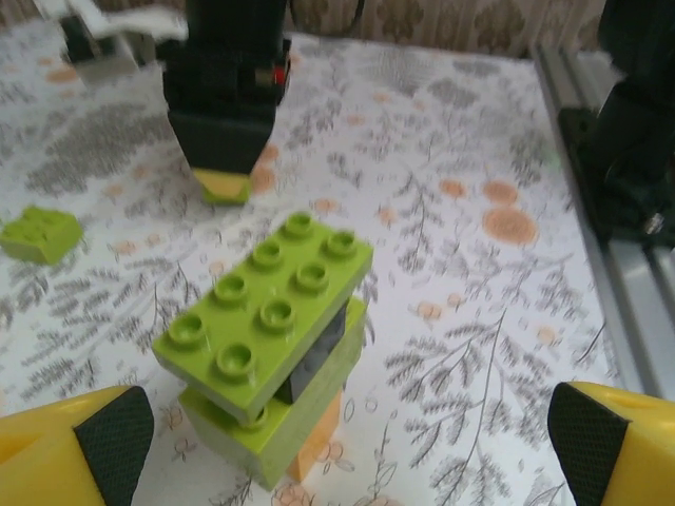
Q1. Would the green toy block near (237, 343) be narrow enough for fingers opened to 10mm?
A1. no

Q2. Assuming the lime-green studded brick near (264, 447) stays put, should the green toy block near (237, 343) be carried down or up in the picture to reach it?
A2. down

